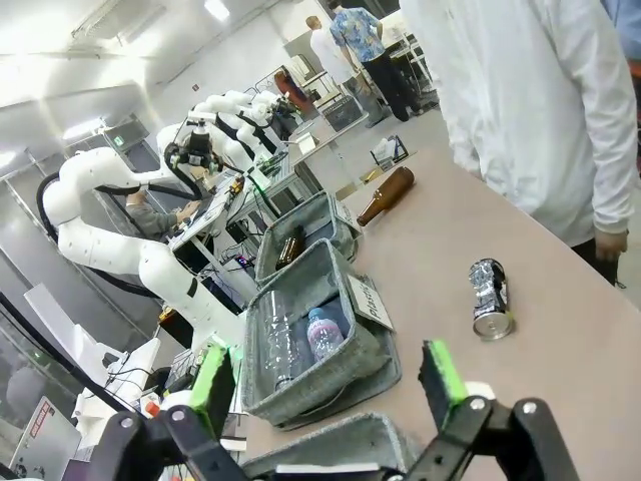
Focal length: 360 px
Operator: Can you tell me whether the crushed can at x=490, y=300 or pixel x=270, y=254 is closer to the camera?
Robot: the crushed can at x=490, y=300
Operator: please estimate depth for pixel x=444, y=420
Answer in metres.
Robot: 0.103 m
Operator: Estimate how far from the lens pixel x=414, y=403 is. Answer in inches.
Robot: 17.0 in
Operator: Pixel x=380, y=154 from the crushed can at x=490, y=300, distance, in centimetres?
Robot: 276.4 cm
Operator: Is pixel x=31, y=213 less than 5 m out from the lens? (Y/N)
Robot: Y
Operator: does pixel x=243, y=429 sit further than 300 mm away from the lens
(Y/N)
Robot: Y
